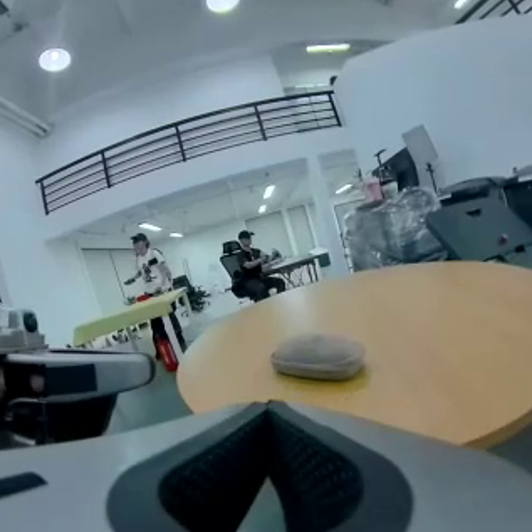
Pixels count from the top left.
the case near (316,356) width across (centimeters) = 7.7
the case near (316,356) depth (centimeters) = 39.3
